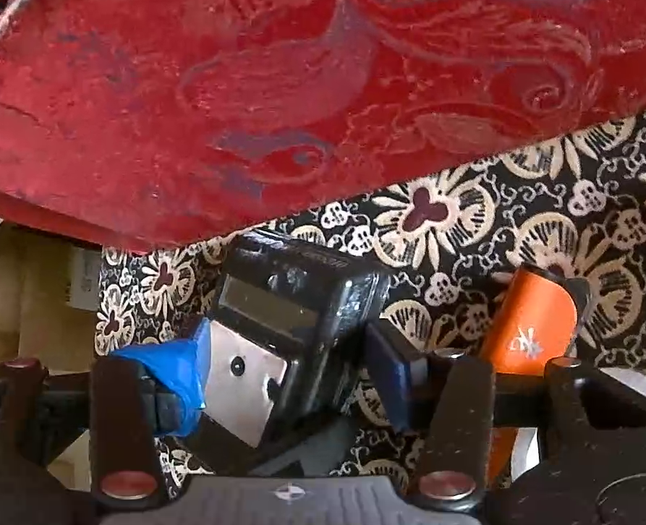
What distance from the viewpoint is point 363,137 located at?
0.449ft

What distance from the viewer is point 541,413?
84mm

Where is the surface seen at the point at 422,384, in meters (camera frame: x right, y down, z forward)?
(0.019, 0.023, 0.099)

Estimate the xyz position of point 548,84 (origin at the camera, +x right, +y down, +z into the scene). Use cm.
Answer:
(5.3, -3.9, 11.2)

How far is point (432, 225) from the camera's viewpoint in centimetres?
16.5

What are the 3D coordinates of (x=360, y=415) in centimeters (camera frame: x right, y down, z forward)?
(1.2, 4.9, 16.8)

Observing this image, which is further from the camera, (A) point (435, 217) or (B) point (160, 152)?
(A) point (435, 217)

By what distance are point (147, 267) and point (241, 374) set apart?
0.113 metres

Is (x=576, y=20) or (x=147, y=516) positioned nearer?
(x=147, y=516)

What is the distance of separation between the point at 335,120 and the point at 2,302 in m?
1.142

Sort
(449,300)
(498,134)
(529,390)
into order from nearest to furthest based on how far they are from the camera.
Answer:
(529,390) → (498,134) → (449,300)

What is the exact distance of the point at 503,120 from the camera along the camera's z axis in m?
0.129

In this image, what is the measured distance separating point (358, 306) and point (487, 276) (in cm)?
3.8

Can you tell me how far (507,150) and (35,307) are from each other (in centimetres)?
117.8

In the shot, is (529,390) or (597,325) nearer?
(529,390)

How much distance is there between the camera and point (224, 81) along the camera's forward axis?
0.353 ft

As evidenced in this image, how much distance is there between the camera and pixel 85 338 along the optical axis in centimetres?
118.1

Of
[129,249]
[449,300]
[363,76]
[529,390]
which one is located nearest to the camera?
[529,390]

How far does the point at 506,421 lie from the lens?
8.9 cm

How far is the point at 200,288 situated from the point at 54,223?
69mm

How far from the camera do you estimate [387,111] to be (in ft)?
0.405

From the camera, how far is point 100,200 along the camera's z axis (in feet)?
0.567

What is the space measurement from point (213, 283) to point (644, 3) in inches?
7.34
